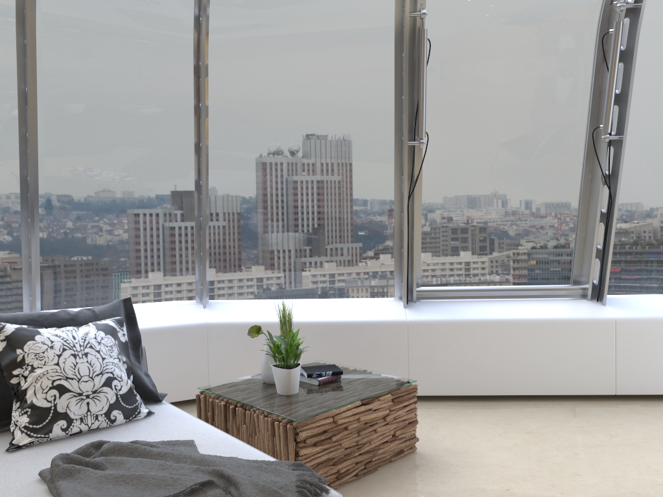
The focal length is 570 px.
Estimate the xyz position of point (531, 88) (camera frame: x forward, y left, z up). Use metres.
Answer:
(4.30, -1.50, 1.20)

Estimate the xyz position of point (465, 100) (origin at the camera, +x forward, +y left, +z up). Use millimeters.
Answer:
(4350, -1015, 1118)

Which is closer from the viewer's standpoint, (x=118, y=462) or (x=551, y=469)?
(x=118, y=462)

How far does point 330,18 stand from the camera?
4.18 m

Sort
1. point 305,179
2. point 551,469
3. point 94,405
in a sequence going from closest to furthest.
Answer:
point 94,405, point 551,469, point 305,179

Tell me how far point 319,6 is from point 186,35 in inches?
39.4

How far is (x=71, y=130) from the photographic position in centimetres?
408

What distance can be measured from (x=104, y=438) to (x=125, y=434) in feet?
0.29

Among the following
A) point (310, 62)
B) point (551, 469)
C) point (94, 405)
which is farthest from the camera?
point (310, 62)

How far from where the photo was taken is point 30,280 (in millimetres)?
4197

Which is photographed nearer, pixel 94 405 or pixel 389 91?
pixel 94 405

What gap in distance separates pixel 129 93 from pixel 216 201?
1.05m

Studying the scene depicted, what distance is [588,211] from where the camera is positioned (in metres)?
4.51

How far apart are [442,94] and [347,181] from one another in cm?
98

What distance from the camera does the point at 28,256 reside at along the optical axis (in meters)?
4.18

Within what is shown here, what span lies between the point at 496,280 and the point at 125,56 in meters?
3.35

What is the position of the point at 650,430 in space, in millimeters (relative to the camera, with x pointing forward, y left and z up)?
(3686, -2046, -1169)

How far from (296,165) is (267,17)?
3.64ft

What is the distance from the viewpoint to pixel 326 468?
9.46 feet

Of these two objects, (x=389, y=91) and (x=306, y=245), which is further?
(x=306, y=245)

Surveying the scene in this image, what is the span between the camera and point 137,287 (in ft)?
15.3

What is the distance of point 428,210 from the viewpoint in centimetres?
463

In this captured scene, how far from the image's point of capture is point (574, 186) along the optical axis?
4515 millimetres
